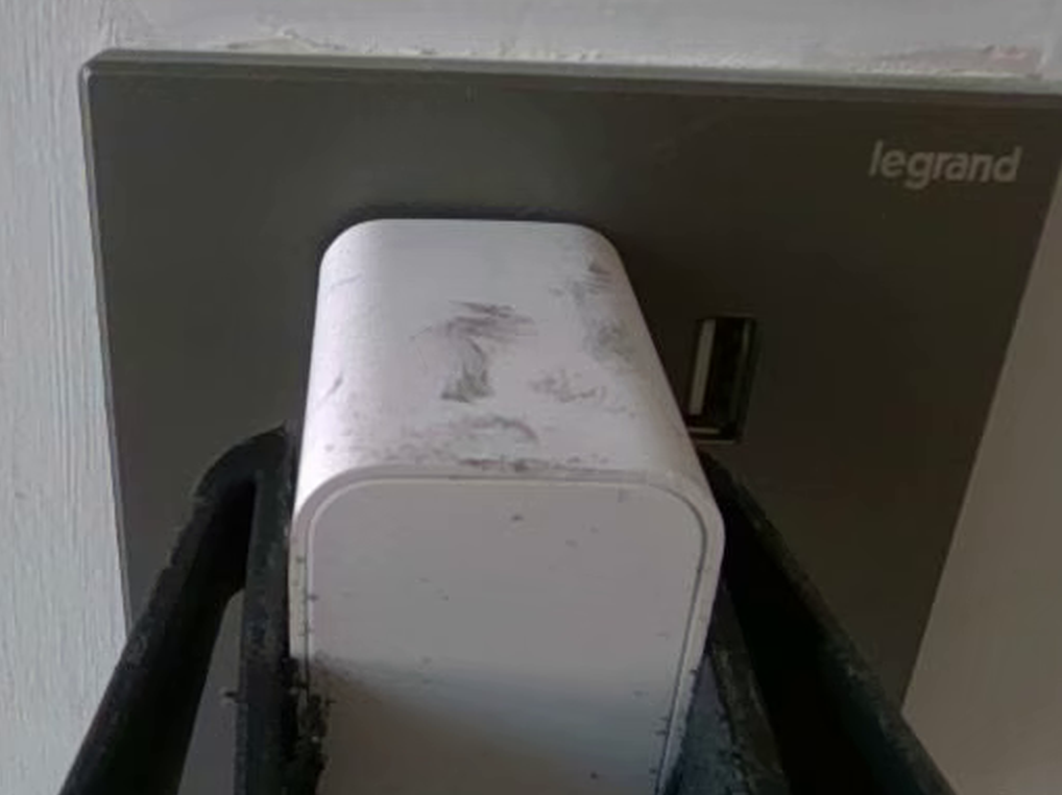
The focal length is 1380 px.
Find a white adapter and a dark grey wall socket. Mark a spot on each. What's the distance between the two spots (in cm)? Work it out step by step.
White adapter: at (499, 606), depth: about 9.6 cm
Dark grey wall socket: at (891, 351), depth: about 13.4 cm
Offset in the image plane: about 4.9 cm
Depth offset = 13.4 - 9.6 = 3.8 cm
Total distance = sqrt(offset in the image plane^2 + depth offset^2) = sqrt(4.9^2 + 3.8^2) = 6.2 cm
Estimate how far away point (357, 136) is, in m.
0.128
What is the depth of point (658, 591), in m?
0.095
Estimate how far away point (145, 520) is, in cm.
14.7
